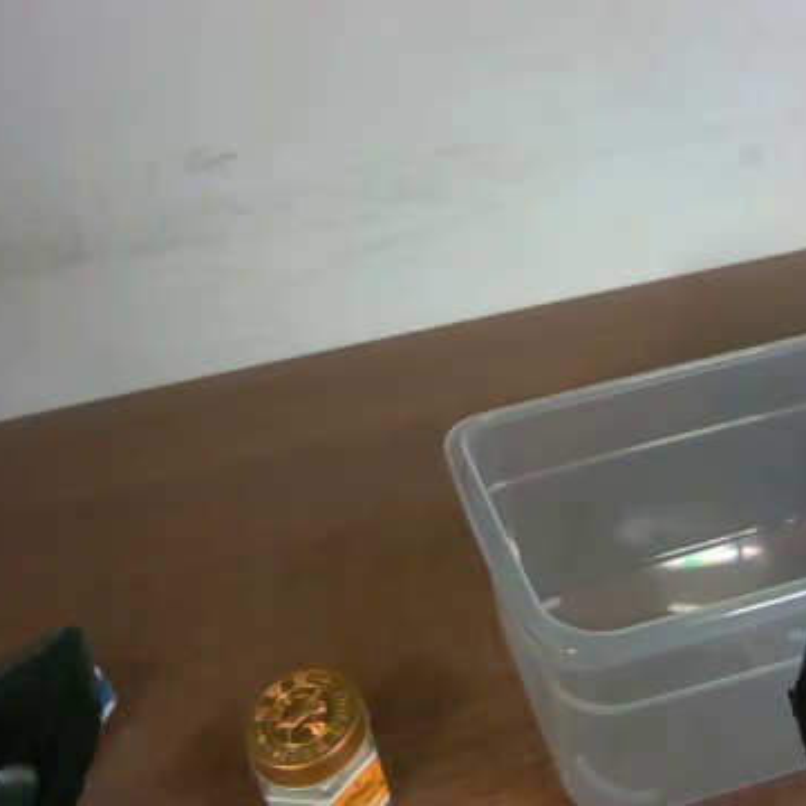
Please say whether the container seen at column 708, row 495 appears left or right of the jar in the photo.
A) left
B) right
B) right
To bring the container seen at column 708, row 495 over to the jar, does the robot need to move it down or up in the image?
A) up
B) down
B) down
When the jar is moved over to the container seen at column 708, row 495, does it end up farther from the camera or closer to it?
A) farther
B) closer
A) farther
